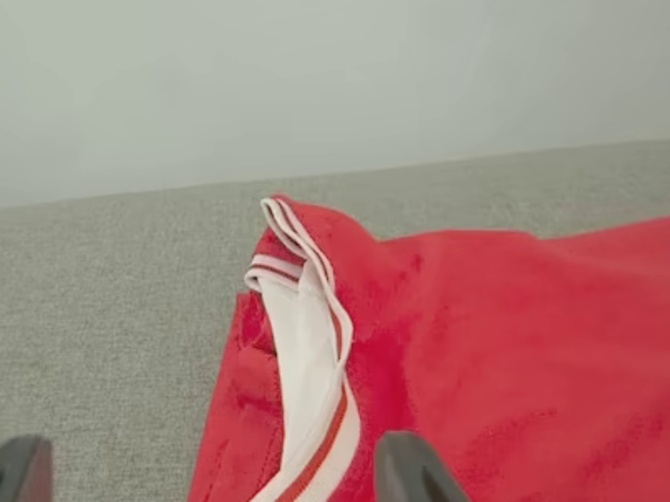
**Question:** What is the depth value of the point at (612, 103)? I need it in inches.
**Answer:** approx. 23.1 inches

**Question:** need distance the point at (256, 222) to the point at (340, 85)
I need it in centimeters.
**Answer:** approx. 21.2 centimeters

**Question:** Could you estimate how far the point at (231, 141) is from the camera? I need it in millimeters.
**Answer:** approx. 578 millimeters

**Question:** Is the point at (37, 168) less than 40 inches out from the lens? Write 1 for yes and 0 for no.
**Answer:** 1

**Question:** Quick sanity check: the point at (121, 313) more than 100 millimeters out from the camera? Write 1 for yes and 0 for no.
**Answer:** 1

